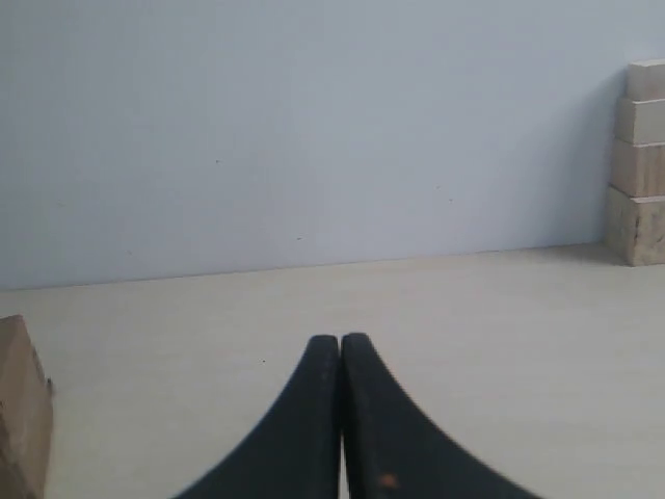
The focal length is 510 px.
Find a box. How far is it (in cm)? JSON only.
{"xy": [636, 218], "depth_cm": 58.7}
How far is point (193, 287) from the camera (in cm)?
70.4
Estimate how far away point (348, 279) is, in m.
0.669
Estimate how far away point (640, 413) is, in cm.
39.8
